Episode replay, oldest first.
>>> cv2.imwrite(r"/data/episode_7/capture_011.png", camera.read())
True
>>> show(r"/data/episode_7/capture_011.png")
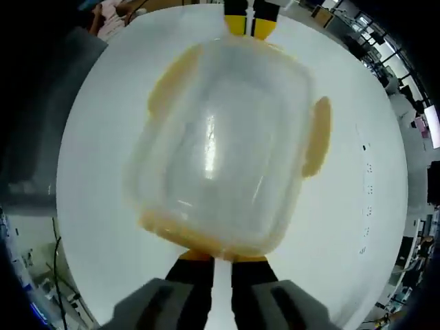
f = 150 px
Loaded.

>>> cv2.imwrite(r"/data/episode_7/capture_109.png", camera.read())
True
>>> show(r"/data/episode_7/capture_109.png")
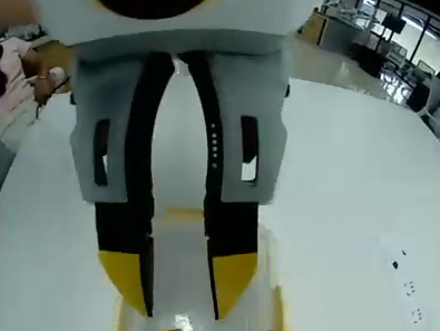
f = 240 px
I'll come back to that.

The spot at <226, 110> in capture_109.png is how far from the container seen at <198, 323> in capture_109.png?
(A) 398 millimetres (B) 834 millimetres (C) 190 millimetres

(C) 190 millimetres

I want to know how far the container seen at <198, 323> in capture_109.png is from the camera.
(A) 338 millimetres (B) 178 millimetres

(B) 178 millimetres

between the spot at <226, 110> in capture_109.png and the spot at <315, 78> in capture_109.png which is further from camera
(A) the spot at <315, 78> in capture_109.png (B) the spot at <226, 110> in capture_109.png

(A) the spot at <315, 78> in capture_109.png

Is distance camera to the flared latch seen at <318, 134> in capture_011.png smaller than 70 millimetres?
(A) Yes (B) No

(B) No

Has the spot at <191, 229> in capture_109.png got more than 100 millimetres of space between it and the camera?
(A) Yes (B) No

(A) Yes

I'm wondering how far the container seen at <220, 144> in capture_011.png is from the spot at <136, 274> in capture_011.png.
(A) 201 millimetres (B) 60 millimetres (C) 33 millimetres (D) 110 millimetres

(A) 201 millimetres

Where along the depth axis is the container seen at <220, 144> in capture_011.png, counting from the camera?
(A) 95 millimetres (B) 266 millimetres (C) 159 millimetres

(C) 159 millimetres

